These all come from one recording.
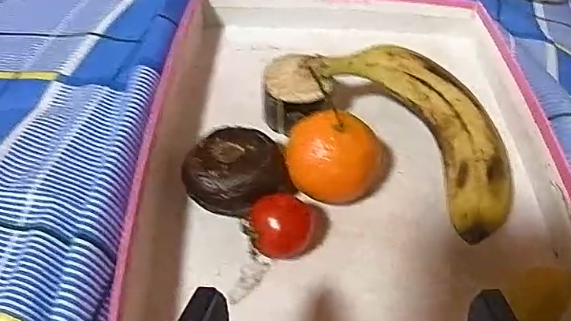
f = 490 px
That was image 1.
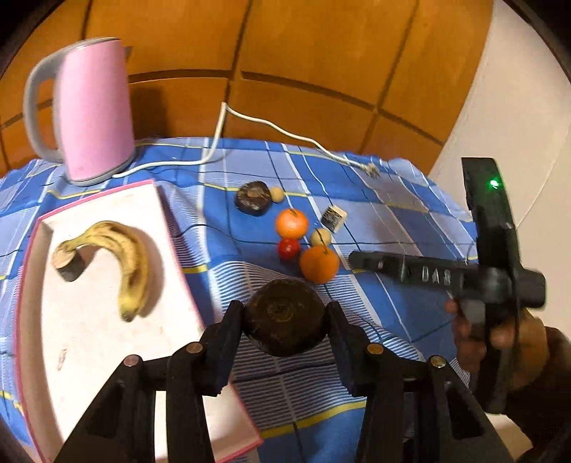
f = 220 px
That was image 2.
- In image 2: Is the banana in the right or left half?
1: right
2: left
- 2
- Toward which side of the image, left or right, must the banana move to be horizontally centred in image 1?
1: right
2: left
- 2
